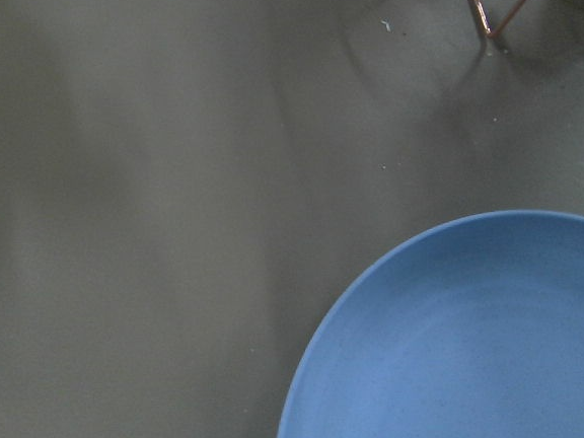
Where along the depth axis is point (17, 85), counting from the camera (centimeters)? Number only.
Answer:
24.1
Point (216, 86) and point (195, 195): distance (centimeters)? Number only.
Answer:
6.1
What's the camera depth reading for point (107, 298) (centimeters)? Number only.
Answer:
21.6
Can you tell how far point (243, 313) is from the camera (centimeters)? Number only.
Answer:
21.8
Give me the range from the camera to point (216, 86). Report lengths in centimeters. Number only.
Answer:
24.8
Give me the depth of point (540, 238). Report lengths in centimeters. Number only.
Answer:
21.8
